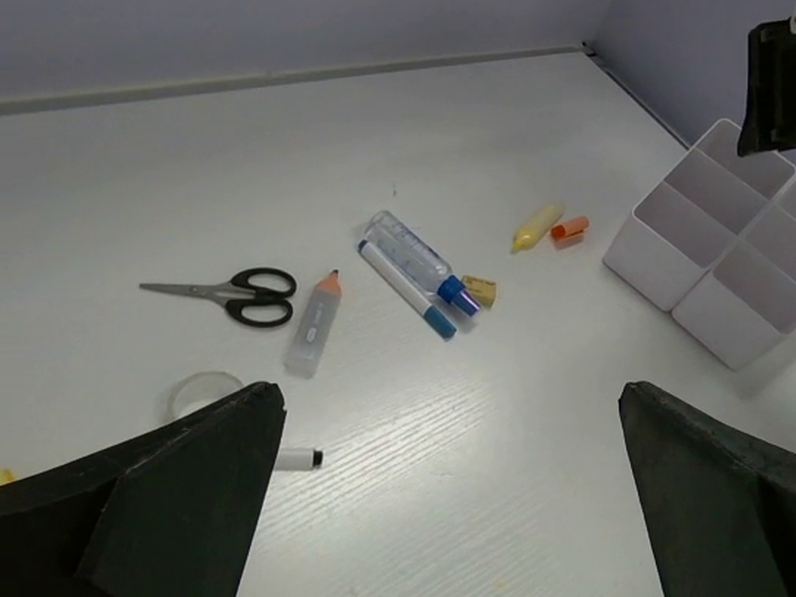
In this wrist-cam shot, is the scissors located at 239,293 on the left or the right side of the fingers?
Pretty sure it's left.
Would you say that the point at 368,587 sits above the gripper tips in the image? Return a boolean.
False.
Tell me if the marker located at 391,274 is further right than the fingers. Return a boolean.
false
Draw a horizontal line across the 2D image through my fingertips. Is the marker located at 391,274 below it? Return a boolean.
False.
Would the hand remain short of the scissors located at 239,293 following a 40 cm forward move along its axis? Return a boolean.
false
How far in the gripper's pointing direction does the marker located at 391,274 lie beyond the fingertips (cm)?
That'd be 27.9 cm.
